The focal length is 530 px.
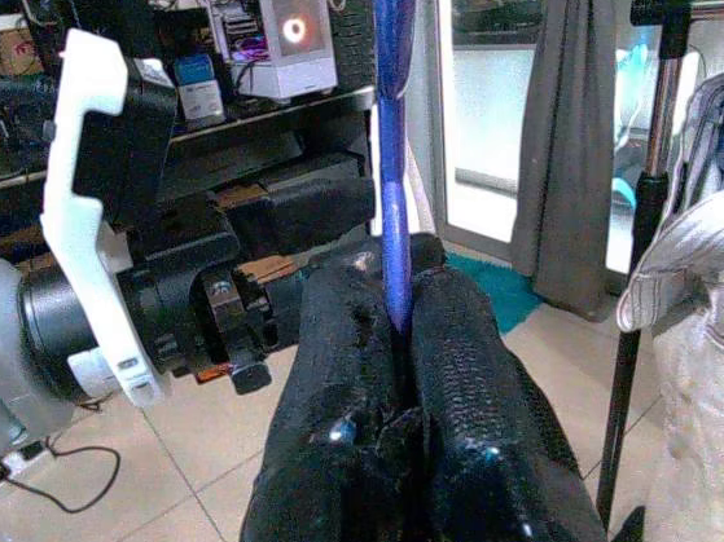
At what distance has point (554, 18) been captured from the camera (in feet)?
3.610

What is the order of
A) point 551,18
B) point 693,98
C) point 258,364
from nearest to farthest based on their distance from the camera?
point 258,364
point 693,98
point 551,18

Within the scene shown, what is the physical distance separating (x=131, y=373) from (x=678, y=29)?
59.3 centimetres

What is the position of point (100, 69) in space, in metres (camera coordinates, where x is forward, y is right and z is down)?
(0.120, -0.061, -0.047)

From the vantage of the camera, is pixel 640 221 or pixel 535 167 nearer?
pixel 640 221

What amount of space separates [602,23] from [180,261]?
114.8 cm

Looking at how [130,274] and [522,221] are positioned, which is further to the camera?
[522,221]

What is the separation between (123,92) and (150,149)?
0.053 feet

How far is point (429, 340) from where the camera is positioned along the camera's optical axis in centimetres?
7.0

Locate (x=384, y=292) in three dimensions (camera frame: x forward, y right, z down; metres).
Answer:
(0.081, 0.003, 0.003)

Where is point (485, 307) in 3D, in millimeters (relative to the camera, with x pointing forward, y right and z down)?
(79, 19, 5)

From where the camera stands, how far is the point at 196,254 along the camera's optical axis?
0.521 ft

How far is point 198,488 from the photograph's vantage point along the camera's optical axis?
41.94 inches

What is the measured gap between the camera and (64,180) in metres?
0.127

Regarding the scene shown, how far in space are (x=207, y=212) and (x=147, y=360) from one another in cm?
5.0

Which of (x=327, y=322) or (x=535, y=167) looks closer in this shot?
(x=327, y=322)

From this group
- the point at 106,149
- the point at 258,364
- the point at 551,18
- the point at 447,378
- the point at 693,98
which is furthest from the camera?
the point at 551,18

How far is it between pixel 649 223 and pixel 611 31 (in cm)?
64.7

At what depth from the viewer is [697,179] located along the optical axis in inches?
23.45

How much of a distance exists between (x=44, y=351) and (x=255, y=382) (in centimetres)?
6.7

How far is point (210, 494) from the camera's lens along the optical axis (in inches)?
41.40

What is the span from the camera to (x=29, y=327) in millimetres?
161

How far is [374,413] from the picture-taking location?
61mm
